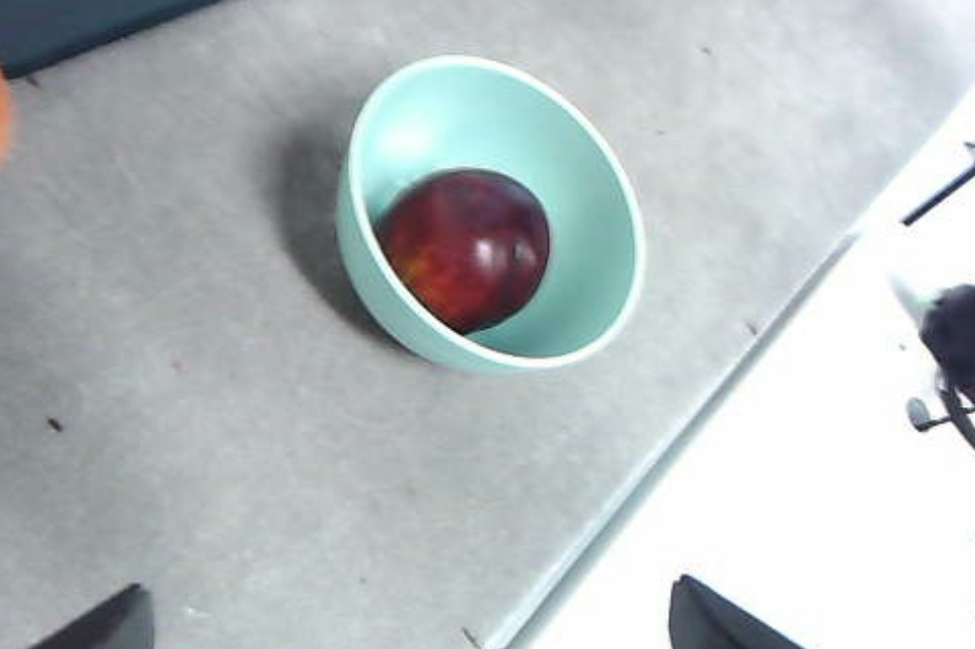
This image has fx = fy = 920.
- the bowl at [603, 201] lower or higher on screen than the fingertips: higher
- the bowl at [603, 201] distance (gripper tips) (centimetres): 27.1
